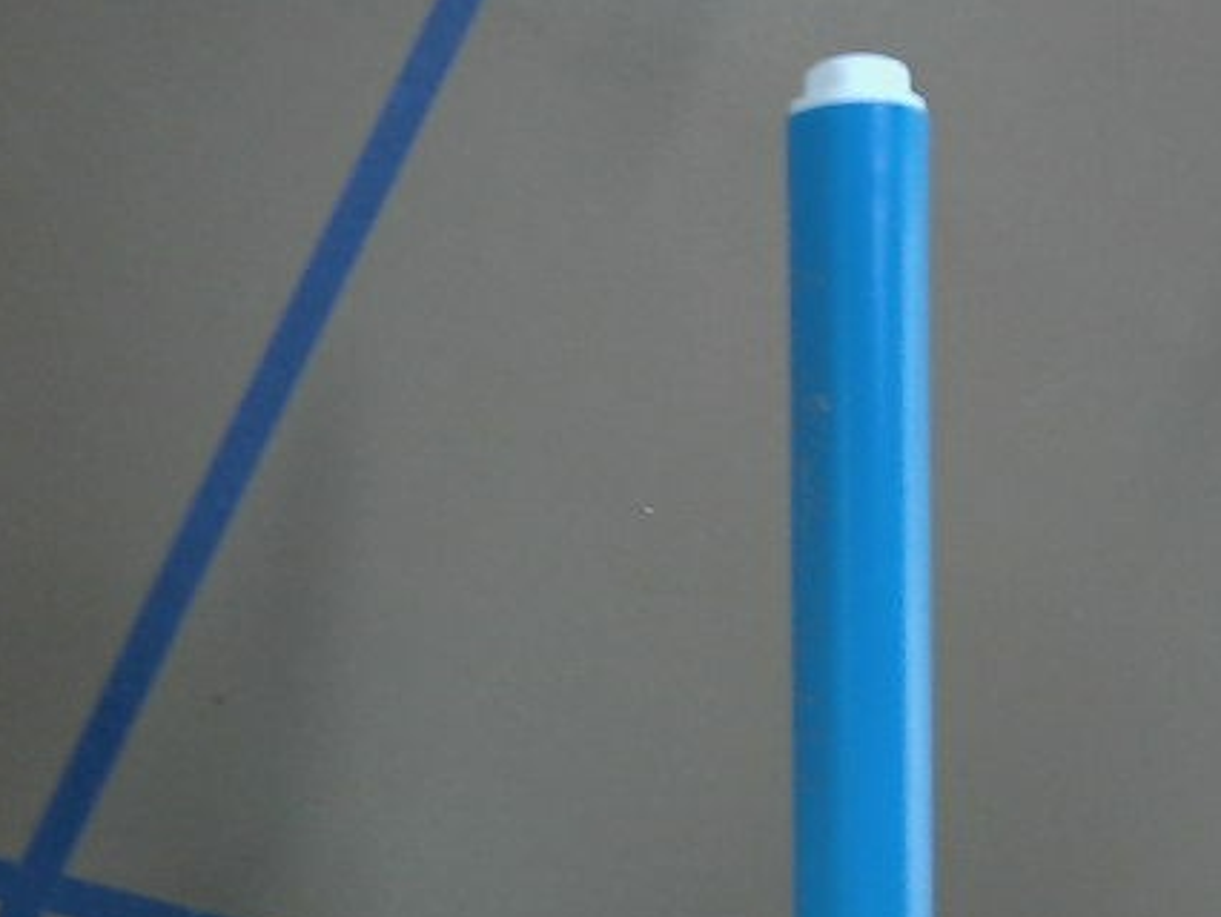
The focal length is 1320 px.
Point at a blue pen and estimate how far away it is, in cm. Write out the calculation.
Pixel: (855, 121)
Edge pixels: (794, 540), (926, 539)
Span in pixels = sqrt((926 - 794)**2 + (540 - 539)**2) = 132 px
Physical span ~ 1.4 cm
Depth = focal length * physical span / span in pixels = 1320 * 1.4 / 132 = 14.0 cm
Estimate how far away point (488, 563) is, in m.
0.341
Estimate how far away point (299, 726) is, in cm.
33.2
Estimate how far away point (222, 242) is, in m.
0.315
